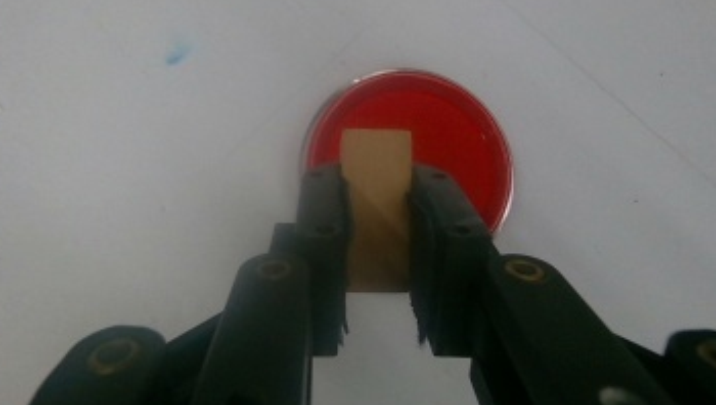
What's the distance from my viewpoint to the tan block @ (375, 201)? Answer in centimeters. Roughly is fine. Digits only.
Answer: 10
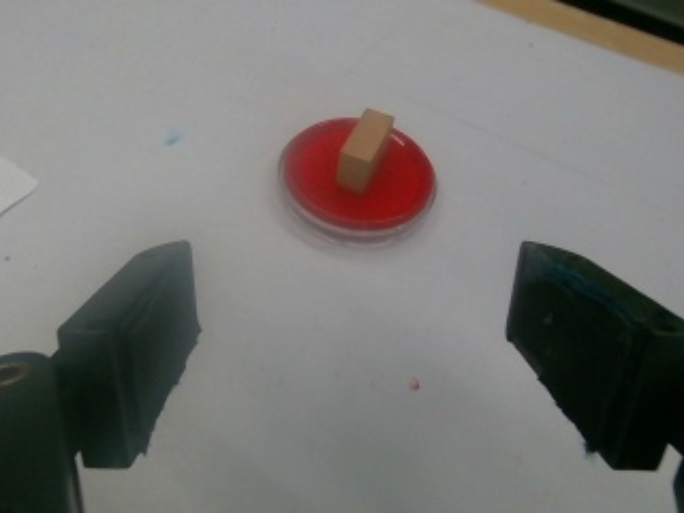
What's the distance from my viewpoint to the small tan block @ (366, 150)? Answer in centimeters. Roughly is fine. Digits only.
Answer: 21
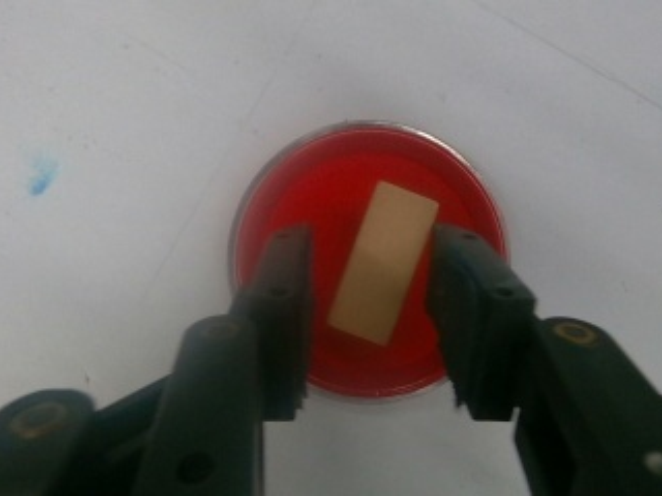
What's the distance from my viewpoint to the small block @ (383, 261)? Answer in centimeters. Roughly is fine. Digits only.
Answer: 10
